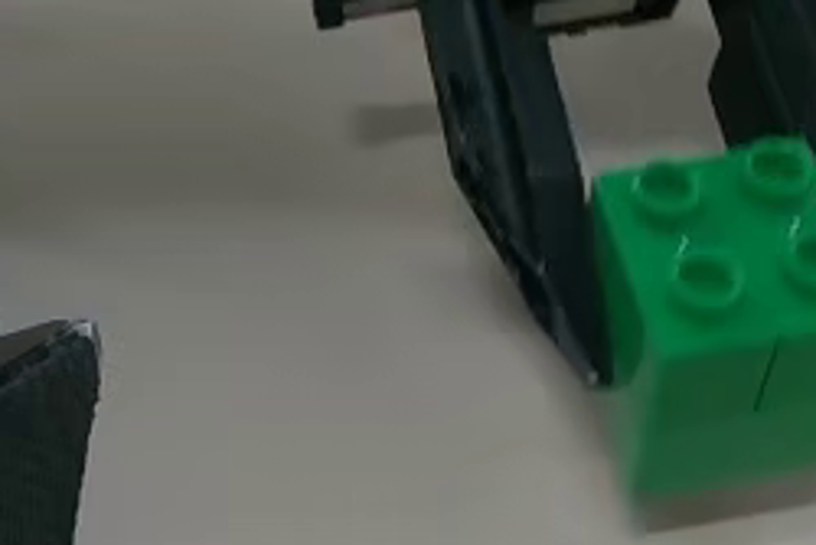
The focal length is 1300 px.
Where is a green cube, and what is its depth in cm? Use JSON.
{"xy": [745, 301], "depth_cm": 16.2}
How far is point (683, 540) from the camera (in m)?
0.187
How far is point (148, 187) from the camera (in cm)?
23.7
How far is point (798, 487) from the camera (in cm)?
19.4
